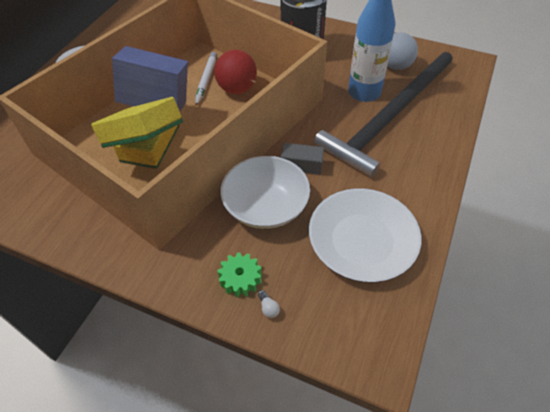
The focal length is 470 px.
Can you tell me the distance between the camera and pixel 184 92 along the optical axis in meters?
0.76

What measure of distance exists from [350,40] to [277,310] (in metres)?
0.61

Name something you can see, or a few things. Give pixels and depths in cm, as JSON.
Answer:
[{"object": "block", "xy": [304, 157], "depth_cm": 71.9}, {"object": "bulb", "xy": [268, 305], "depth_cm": 58.6}, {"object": "marker", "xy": [205, 77], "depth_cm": 86.2}, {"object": "plate", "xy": [364, 234], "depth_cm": 66.8}]

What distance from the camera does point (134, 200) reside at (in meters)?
0.58

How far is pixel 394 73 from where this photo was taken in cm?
88.9

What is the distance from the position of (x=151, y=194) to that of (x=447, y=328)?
1.15m

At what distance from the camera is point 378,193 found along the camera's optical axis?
68.8 centimetres

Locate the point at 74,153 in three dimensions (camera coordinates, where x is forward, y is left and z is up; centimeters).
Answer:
(61.2, 26.1, 6.9)

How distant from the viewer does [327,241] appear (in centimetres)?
65.7

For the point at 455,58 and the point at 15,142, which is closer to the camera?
the point at 15,142

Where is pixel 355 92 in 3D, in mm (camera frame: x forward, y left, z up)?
(835, -142, 202)

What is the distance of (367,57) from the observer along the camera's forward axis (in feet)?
2.52

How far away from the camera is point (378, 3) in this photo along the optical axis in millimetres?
707

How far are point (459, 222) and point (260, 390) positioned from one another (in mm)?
897

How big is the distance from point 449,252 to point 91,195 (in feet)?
4.12

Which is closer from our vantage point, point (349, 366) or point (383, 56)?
point (349, 366)

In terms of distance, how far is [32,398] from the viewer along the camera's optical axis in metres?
1.32

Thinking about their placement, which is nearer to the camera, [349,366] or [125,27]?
[349,366]
